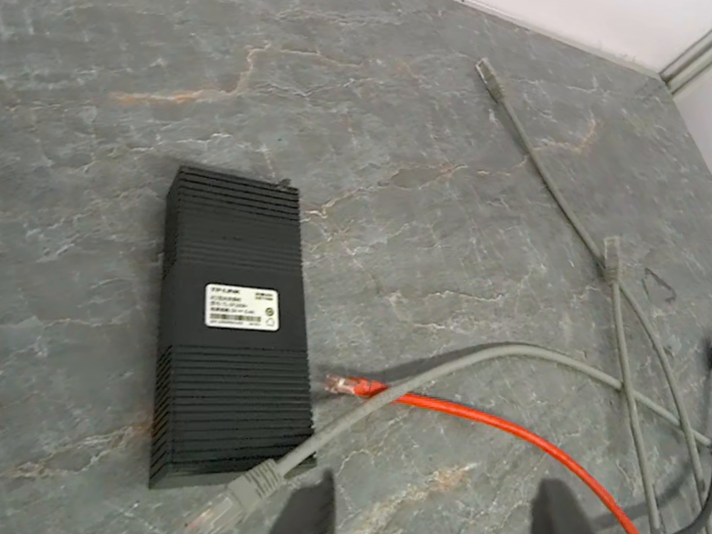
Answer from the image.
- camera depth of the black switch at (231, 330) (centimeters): 30.7
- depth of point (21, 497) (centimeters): 26.8
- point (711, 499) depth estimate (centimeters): 43.5
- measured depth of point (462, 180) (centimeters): 47.9
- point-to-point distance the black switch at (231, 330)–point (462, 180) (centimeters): 24.1
